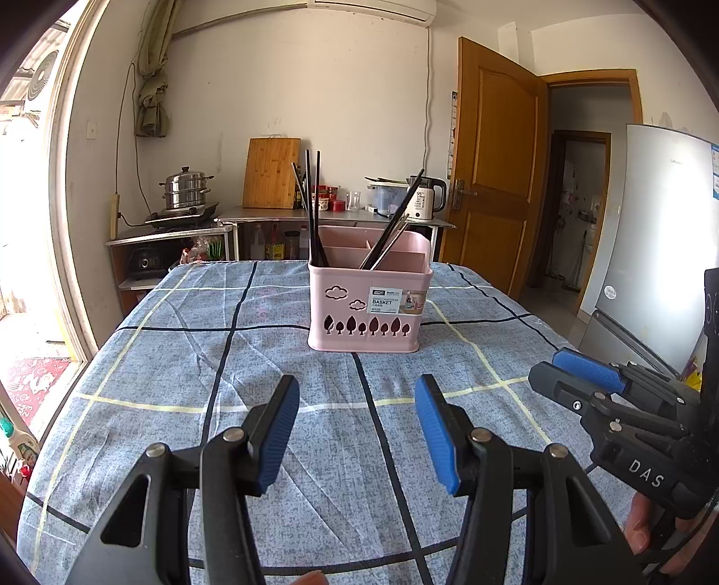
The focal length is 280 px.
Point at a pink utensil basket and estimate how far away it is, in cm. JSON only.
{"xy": [358, 309], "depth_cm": 32.8}
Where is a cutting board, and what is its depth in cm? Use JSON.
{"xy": [268, 173], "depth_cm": 139.8}
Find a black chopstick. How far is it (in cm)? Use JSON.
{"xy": [375, 252], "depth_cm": 32.1}
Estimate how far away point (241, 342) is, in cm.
33.6
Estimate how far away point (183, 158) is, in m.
1.255
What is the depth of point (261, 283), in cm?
51.4
